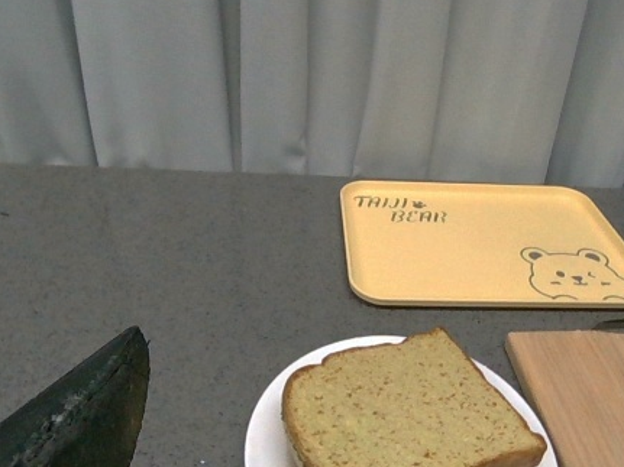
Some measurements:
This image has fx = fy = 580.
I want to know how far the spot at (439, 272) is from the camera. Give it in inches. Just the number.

23.1

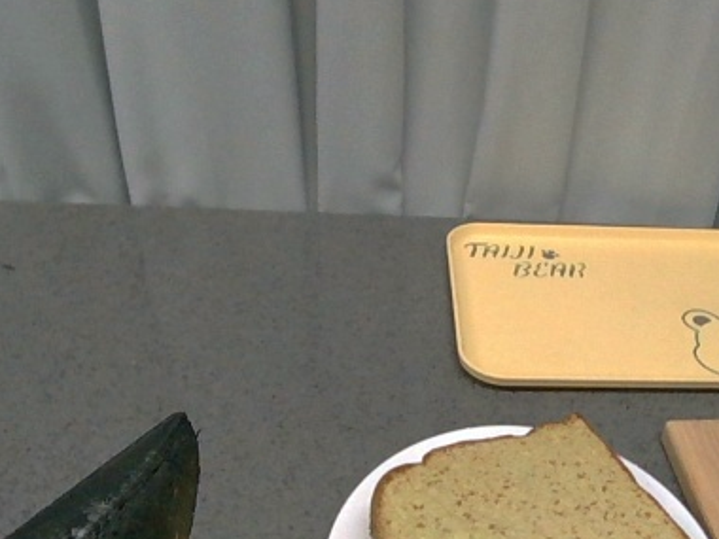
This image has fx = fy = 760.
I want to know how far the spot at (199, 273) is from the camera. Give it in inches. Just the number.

26.2

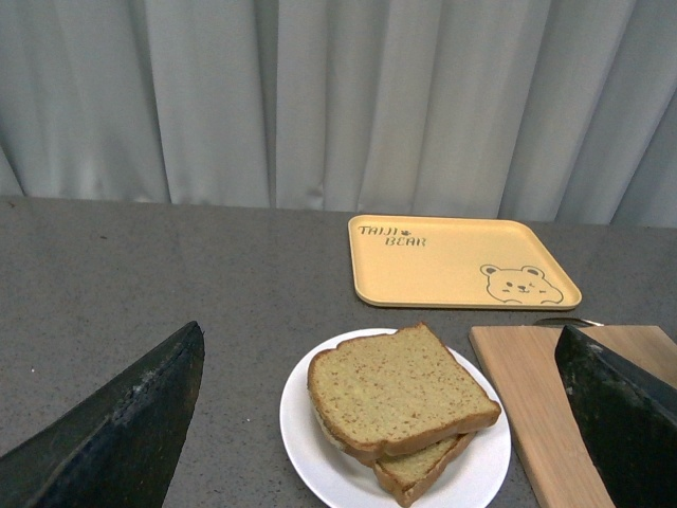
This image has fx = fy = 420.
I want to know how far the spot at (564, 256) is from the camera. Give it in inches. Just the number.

26.8

